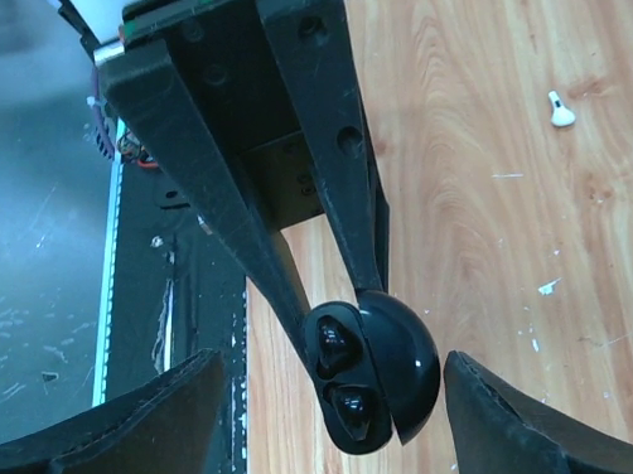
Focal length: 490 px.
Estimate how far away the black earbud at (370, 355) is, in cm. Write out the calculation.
Real size ≈ 3.7 cm
Edges: (356, 308), (393, 427)
Size in the image = √((393 - 356)² + (427 - 308)²) = 125 px
Depth = focal length · real size / size in the image = 490 · 3.7 / 125 = 14.5 cm
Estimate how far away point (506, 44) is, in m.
0.407
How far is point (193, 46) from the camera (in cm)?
13.6
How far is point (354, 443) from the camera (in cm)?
14.5
